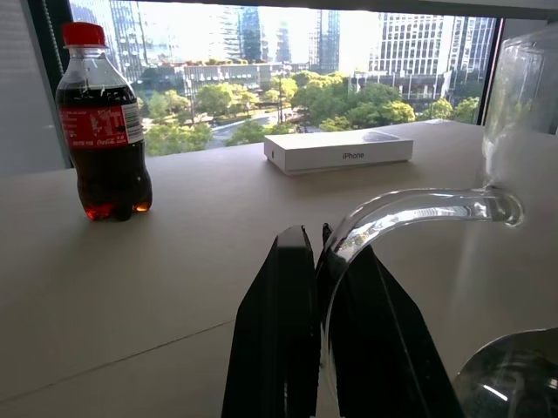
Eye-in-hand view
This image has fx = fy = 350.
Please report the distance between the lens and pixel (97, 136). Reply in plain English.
The depth at pixel (97, 136) is 258 mm.
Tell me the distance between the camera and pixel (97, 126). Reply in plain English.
Judging by eye, pixel (97, 126) is 256 mm from the camera.
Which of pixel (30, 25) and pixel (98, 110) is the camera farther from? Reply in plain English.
In terms of distance to the camera, between pixel (30, 25) and pixel (98, 110) the larger belongs to pixel (30, 25).
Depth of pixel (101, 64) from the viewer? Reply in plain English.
The picture puts pixel (101, 64) at a depth of 261 mm.
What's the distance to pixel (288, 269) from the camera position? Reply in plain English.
Pixel (288, 269) lies at roughly 72 mm from the camera.
